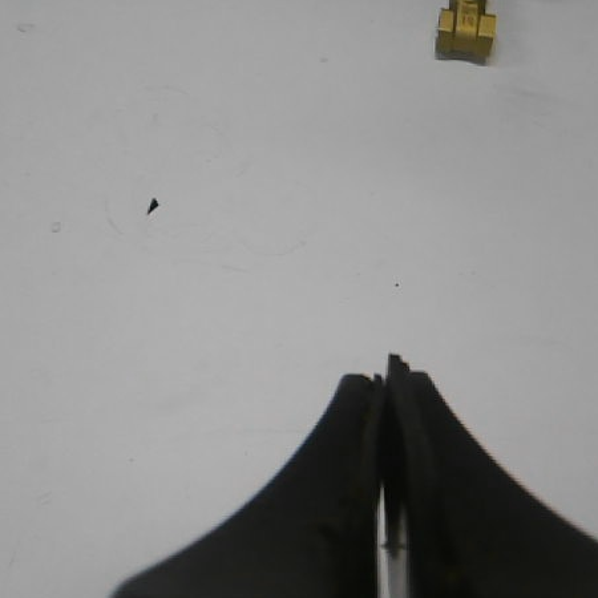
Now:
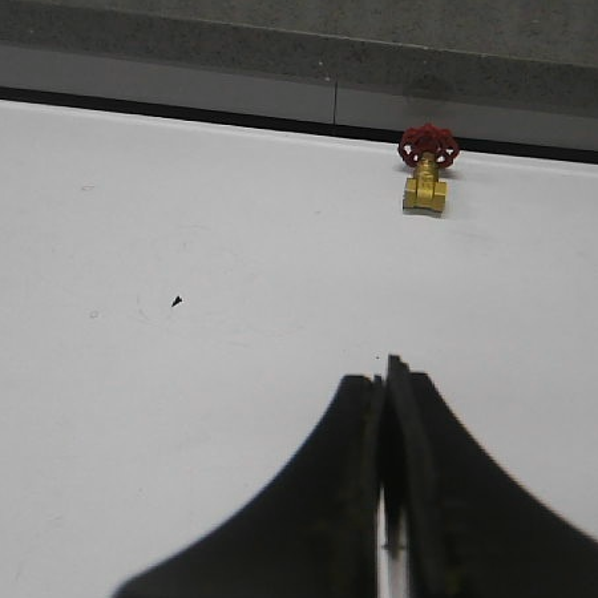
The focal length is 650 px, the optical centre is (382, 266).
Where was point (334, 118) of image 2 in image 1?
out of view
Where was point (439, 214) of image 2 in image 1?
[483, 60]
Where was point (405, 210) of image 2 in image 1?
[439, 54]
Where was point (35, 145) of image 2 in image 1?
out of view
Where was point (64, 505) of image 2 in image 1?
[49, 482]
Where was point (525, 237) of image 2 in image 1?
[595, 93]
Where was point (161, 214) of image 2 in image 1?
[124, 68]
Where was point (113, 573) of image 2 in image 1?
[109, 561]
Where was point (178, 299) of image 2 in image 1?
[154, 203]
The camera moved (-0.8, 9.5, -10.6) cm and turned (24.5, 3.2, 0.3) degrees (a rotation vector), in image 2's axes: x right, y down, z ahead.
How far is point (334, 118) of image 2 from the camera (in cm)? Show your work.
Same point in image 1: out of view, so can't triangulate
Depth ≈ 60.2 cm
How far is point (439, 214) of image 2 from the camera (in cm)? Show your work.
Same point in image 1: (483, 60)
Lens distortion: small
With the camera's turn undone = (483, 60) rotated by (-24.5, -3.2, -0.3) degrees = (442, 345)
Disparity in y = 345 − 214 = 131 px
Pixels from centre = 345 − 266 = 79 px
Depth = (focal length × move down − pixels from centre × move ahead) / disparity = (650 × 9.5 − 79 × (-10.6)) / 131 = (6175 − (-837.4)) / 131 = 7012.4 / 131 = 53.5 cm
